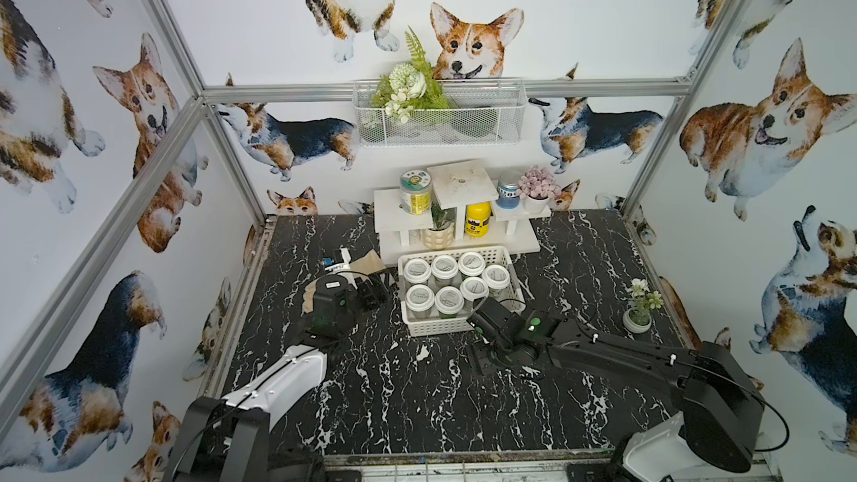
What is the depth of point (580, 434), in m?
0.821
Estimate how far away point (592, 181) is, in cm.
119.1
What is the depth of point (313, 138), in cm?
105.7
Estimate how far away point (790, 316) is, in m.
0.728
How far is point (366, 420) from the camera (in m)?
0.844
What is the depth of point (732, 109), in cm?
85.9
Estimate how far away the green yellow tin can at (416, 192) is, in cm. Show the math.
Real size ~ 11.6 cm
Edge pixels: (416, 169), (416, 215)
Size in pixels = 215 - 169 = 46 px
Focal length ~ 390 px
Distance = focal length * real size / size in pixels = 390 * 11.6 / 46 = 98.3 cm
